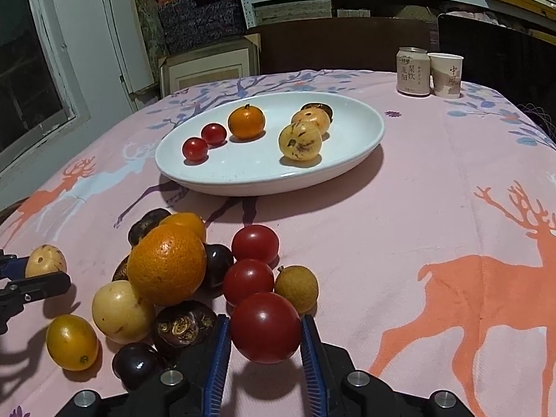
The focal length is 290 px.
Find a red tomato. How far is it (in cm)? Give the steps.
Location: (265, 325)
Edges: (265, 292), (265, 363)
Size in pixels = 363 − 292 = 71 px
Actual size ≈ 3.0 cm
Depth = focal length × actual size / size in pixels = 290 × 3.0 / 71 = 12.3 cm
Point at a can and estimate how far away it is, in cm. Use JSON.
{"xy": [413, 63], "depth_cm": 39.1}
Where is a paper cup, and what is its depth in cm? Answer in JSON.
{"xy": [445, 65], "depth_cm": 37.4}
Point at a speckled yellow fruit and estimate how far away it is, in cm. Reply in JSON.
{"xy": [122, 315], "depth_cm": 14.9}
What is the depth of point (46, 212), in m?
0.34
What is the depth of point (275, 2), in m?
1.07
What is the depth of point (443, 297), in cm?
15.4
